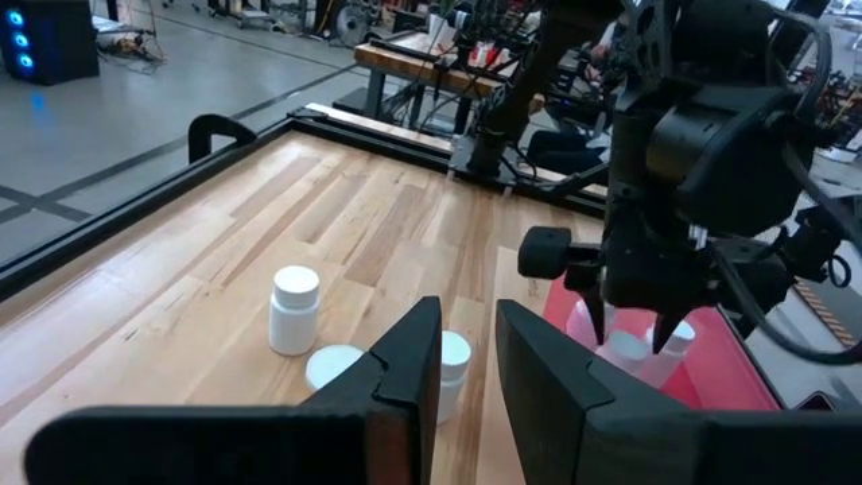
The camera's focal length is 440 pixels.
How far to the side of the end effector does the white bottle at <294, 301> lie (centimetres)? 12.2 centimetres to the left
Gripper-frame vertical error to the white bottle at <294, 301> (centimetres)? 10.4 centimetres down
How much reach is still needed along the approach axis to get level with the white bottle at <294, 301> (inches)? 8.4 inches
